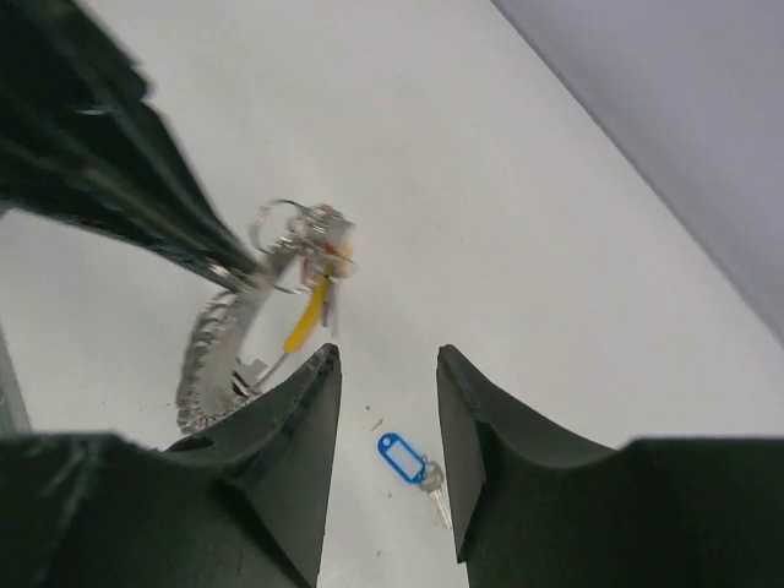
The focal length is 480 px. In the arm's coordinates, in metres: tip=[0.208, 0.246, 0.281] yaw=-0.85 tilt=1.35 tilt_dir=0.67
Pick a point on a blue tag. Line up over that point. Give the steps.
Blue tag: pixel (407, 462)
Where the gripper would land: (314, 465)
Error right in the image ≈ 0.077 m
Error up in the image ≈ 0.006 m
Image right, in the arm's axes = (cos(yaw), sin(yaw)) = (cos(-0.85), sin(-0.85)) = (0.660, -0.751)
Image up, in the arm's axes = (-sin(yaw), cos(yaw)) = (0.751, 0.660)
Move = error right × image right + error up × image up = 0.077 × (0.660, -0.751) + 0.006 × (0.751, 0.660) = (0.055, -0.054) m
New position = tip + move = (0.208, 0.246) + (0.055, -0.054) = (0.263, 0.192) m
Length of the move = √(0.055² + (-0.054)²) = 0.077 m
Lined up before the move (within 0.02 m)? 0.077 ≥ 0.02, so no
